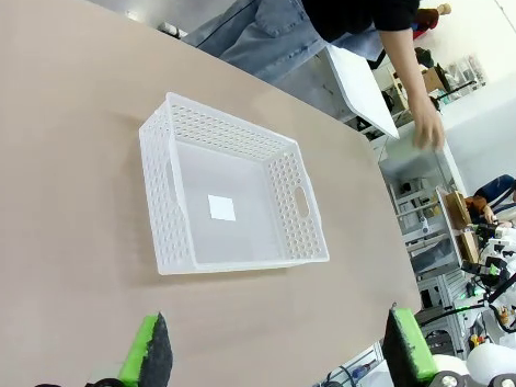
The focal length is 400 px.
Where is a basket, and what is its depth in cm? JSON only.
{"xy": [164, 204], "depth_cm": 43.4}
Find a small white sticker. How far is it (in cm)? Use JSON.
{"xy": [222, 207], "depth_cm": 57.3}
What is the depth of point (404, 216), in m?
4.334
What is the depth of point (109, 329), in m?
0.362
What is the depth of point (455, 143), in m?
4.442
